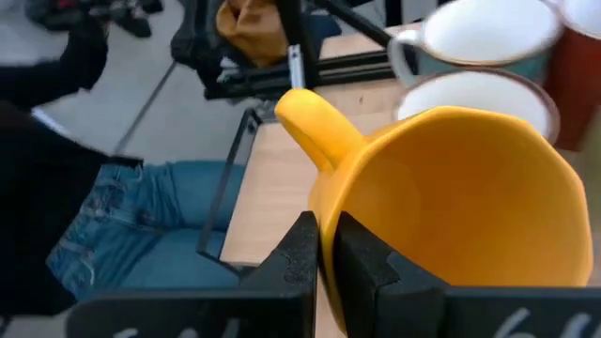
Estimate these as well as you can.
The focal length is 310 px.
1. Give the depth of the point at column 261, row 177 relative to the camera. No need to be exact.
approximately 382 millimetres
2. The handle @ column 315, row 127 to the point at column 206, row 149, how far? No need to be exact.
approximately 1788 millimetres
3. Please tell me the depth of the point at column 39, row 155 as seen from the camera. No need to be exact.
approximately 571 millimetres
